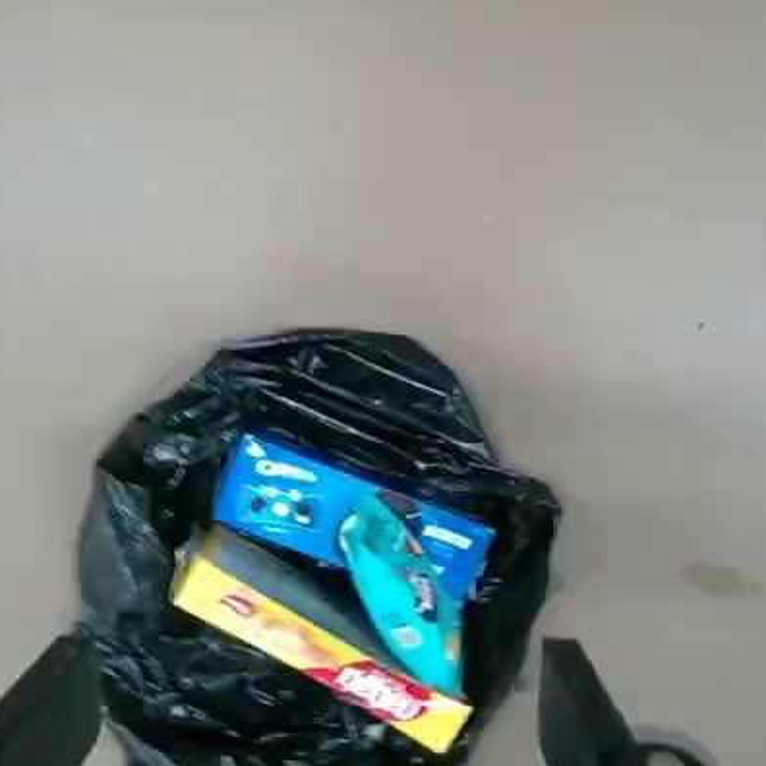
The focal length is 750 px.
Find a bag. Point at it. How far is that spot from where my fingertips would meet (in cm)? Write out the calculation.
Where the fingertips would meet: at (323, 650), depth ≈ 15.6 cm
Bag: at (157, 513), depth ≈ 49.3 cm
Ahead = object depth - fingertip depth = 49.3 - 15.6 = 33.7 cm
Right of the fingertips ≈ -12.6 cm
Down from the fingertips ≈ 1.9 cm
Total distance = √(ahead² + right² + down²) = √(33.7² + (-12.6)² + 1.9²) = 36.0 cm
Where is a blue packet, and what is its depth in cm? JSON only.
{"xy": [293, 498], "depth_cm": 49.0}
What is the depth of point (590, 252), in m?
0.527
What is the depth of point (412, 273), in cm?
52.4
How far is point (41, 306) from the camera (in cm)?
51.6
